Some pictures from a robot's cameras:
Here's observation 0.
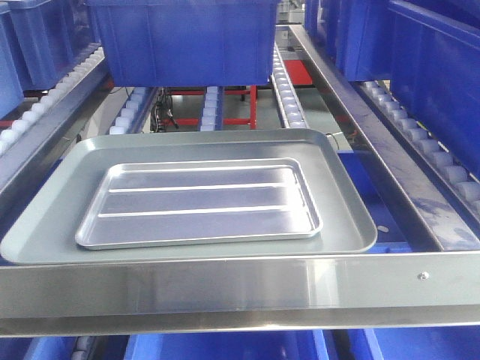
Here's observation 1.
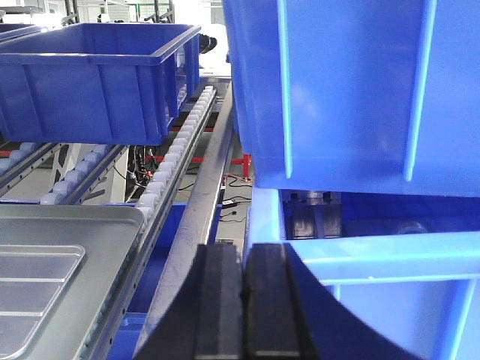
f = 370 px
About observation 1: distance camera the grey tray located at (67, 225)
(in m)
0.464 m
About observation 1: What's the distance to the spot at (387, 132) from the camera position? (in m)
0.237 m
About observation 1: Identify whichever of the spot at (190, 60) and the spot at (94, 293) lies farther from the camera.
the spot at (190, 60)
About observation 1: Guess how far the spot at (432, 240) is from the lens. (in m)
0.199 m
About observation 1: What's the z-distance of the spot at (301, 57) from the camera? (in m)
0.216 m
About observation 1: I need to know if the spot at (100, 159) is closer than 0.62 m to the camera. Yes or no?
no
